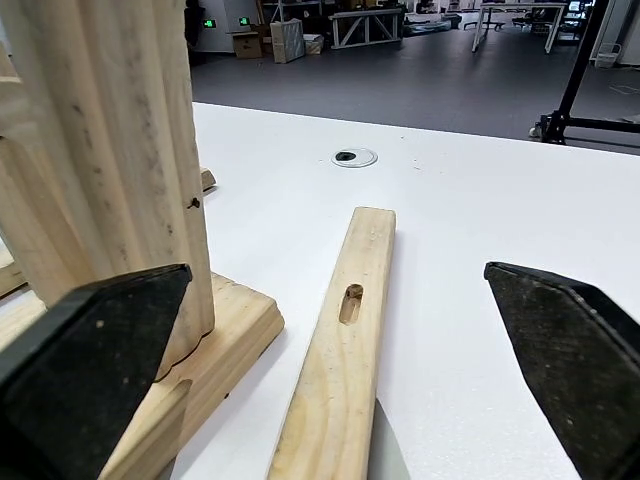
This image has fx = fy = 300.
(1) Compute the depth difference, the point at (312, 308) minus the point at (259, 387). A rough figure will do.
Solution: 39 mm farther.
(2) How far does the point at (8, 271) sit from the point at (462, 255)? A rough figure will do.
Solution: About 343 mm, straight-line.
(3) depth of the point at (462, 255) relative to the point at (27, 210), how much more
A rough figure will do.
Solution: The gap is 133 mm.
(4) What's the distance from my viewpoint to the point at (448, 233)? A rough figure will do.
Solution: Close to 255 mm.
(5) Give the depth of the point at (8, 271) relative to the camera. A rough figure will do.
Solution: 224 mm from the camera.
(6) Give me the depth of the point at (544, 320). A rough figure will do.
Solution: Depth: 71 mm.
